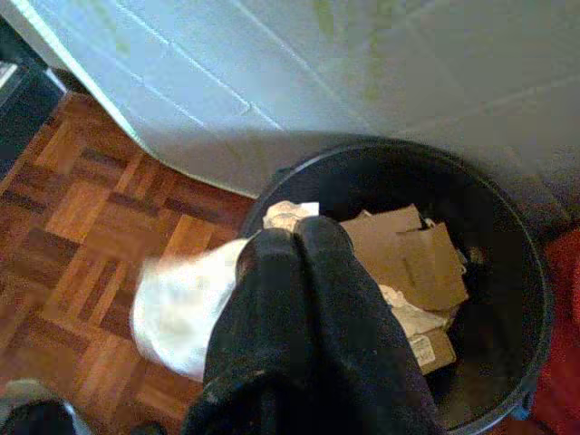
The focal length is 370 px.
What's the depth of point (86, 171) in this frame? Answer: ~0.789 metres
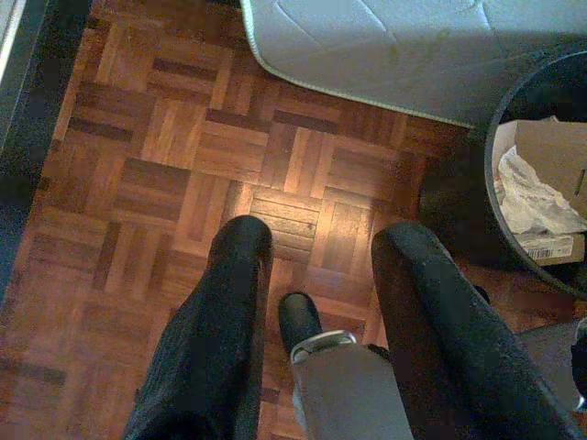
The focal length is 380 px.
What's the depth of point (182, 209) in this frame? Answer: ~0.640 metres
